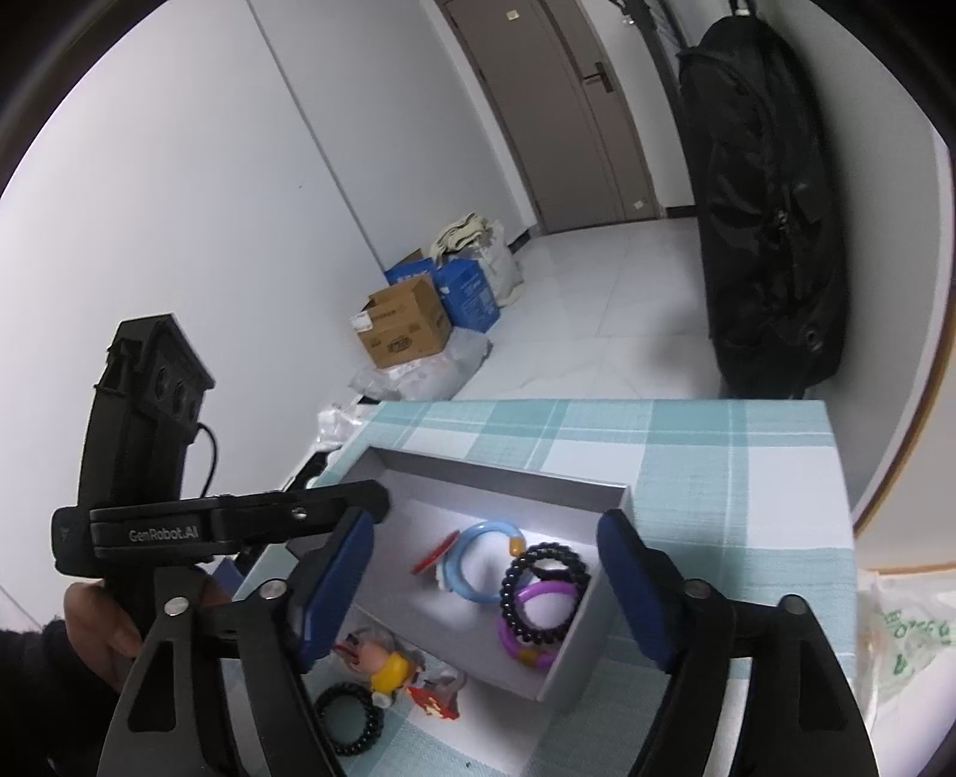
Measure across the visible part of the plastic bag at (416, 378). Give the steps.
Actual size ≈ 43.7 cm
Endpoints: (372, 398), (489, 347)
Size in the image = √((489 - 372)² + (398 - 347)²) = 128 px
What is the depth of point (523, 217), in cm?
229.1
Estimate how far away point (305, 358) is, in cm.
107.9
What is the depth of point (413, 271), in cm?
128.0
